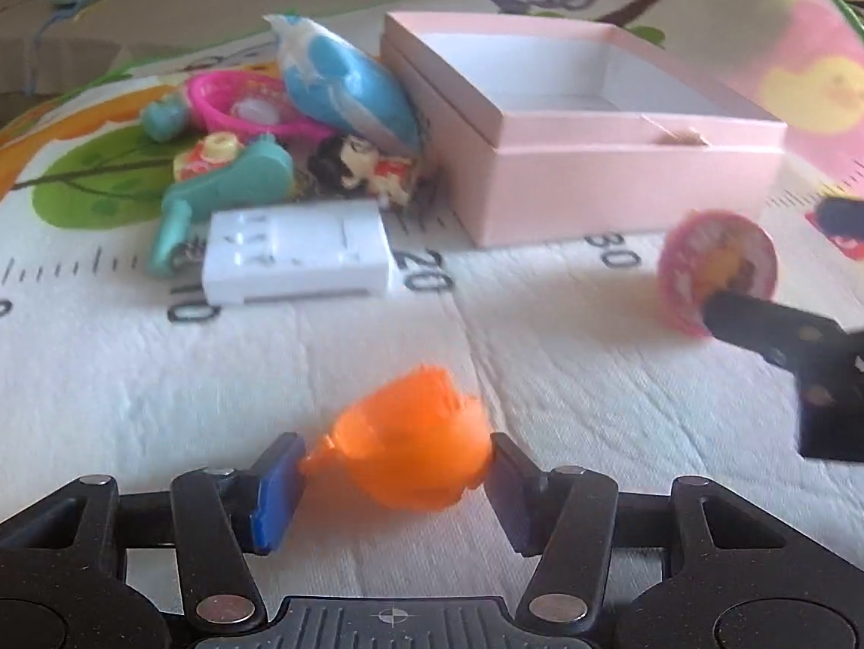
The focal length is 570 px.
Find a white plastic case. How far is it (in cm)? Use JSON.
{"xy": [299, 256], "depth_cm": 22.1}
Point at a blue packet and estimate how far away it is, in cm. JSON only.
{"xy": [348, 86], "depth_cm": 26.8}
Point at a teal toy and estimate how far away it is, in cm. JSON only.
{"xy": [231, 188], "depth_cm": 25.2}
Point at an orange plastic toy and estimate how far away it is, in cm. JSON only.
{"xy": [405, 448], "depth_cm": 12.4}
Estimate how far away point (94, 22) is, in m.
1.011
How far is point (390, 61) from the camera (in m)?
0.346
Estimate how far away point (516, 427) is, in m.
0.185
